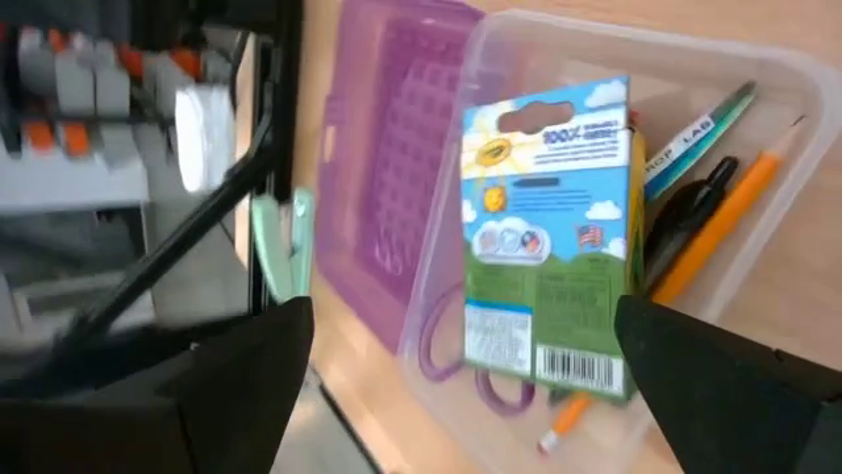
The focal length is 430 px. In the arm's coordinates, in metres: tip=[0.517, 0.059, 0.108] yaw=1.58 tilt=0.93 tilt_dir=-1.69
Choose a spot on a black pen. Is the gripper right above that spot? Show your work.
Black pen: pixel (684, 198)
Going straight down, the gripper lands at: (606, 264)
Error right in the picture ≈ 0.008 m
Error up in the picture ≈ 0.021 m
Picture right, in the arm's axes = (cos(yaw), sin(yaw)) = (cos(1.58), sin(1.58)) = (-0.009, 1.000)
Picture up, in the arm's axes = (-sin(yaw), cos(yaw)) = (-1.000, -0.009)
Move = error right × picture right + error up × picture up = 0.008 × (-0.009, 1.000) + 0.021 × (-1.000, -0.009) = (-0.021, 0.008) m
Target = tip + move = (0.517, 0.059) + (-0.021, 0.008) = (0.496, 0.067) m
Distance to move = √((-0.021)² + 0.008²) = 0.022 m
Lined up (within 0.02 m)? 0.022 ≥ 0.02, so no
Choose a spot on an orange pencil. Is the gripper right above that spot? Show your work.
Orange pencil: pixel (740, 200)
Going straight down, the gripper lands at: (606, 264)
Error right in the picture ≈ 0.025 m
Error up in the picture ≈ 0.022 m
Picture right, in the arm's axes = (cos(yaw), sin(yaw)) = (cos(1.58), sin(1.58)) = (-0.009, 1.000)
Picture up, in the arm's axes = (-sin(yaw), cos(yaw)) = (-1.000, -0.009)
Move = error right × picture right + error up × picture up = 0.025 × (-0.009, 1.000) + 0.022 × (-1.000, -0.009) = (-0.022, 0.025) m
Target = tip + move = (0.517, 0.059) + (-0.022, 0.025) = (0.495, 0.084) m
Distance to move = √((-0.022)² + 0.025²) = 0.033 m
Lined up (within 0.02 m)? 0.033 ≥ 0.02, so no
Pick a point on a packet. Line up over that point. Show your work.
Packet: pixel (553, 237)
Going straight down, the gripper lands at: (606, 264)
Error right in the picture ≈ -0.021 m
Error up in the picture ≈ 0.006 m
Picture right, in the arm's axes = (cos(yaw), sin(yaw)) = (cos(1.58), sin(1.58)) = (-0.009, 1.000)
Picture up, in the arm's axes = (-sin(yaw), cos(yaw)) = (-1.000, -0.009)
Move = error right × picture right + error up × picture up = -0.021 × (-0.009, 1.000) + 0.006 × (-1.000, -0.009) = (-0.006, -0.021) m
Target = tip + move = (0.517, 0.059) + (-0.006, -0.021) = (0.511, 0.038) m
Distance to move = √((-0.006)² + (-0.021)²) = 0.022 m
Already lined up (within 0.02 m)? 0.022 ≥ 0.02, so no
